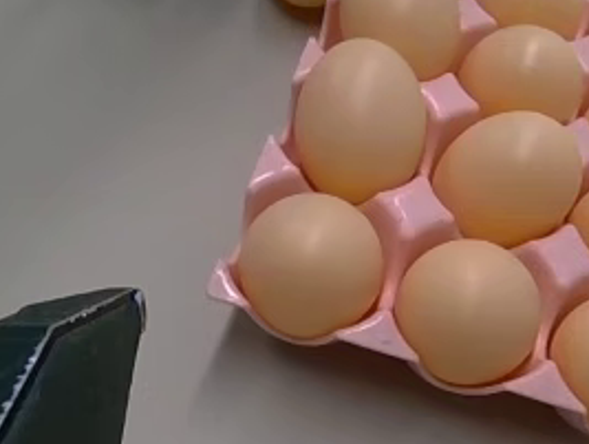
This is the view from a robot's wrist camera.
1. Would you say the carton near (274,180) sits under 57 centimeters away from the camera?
yes
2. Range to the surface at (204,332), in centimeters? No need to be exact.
Close to 25 centimeters.
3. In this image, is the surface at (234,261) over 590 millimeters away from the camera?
no
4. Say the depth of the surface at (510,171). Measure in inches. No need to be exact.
Roughly 10 inches from the viewpoint.
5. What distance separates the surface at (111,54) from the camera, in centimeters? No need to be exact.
It's about 32 centimeters away.
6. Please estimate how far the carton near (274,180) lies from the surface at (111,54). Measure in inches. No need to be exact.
About 4 inches, straight-line.
